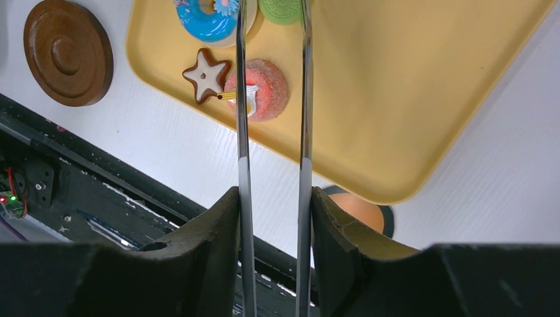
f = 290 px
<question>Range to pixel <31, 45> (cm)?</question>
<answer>About 31 cm.</answer>
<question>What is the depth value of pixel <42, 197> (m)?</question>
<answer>About 0.38 m.</answer>
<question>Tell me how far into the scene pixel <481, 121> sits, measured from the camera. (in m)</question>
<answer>The depth is 0.23 m.</answer>
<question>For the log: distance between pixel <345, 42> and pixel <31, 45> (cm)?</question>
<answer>It comes to 34 cm.</answer>
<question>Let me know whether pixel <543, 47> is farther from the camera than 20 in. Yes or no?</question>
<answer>No.</answer>
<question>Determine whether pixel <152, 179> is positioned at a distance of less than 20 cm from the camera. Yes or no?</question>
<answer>No.</answer>
